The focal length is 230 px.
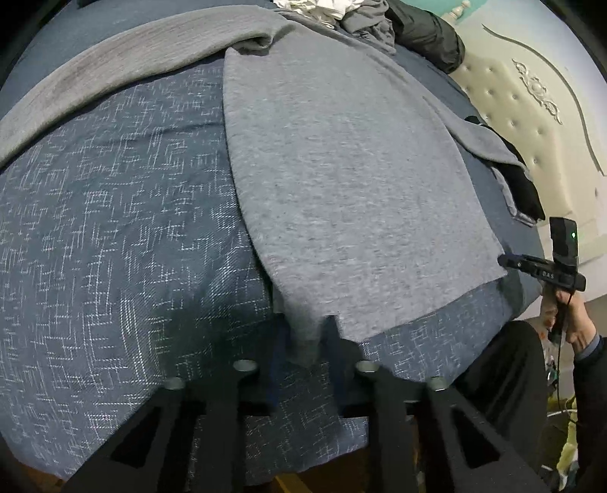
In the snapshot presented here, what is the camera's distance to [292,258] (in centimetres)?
13.2

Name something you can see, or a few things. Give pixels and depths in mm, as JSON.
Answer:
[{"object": "grey sweatshirt", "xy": [341, 170], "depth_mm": 170}]

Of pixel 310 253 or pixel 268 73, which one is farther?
pixel 268 73

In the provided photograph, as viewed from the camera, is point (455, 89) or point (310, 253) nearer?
point (310, 253)

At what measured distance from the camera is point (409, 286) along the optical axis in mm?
160

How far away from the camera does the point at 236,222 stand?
0.133 metres

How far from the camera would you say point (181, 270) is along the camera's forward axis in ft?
0.361

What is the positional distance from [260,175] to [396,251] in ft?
0.363

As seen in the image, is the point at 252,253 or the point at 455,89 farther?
the point at 455,89

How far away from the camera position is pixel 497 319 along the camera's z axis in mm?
244

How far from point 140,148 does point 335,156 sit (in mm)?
152

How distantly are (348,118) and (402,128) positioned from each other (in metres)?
0.093

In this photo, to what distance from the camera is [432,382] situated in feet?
0.212

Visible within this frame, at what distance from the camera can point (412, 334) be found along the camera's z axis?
16.8 centimetres

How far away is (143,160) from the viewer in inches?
4.85

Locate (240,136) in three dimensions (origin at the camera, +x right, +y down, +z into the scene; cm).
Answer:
(-4.7, -9.0, 15.1)

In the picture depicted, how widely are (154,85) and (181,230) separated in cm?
17.2

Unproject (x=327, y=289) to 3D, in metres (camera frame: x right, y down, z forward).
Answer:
(0.014, 0.018, 0.134)
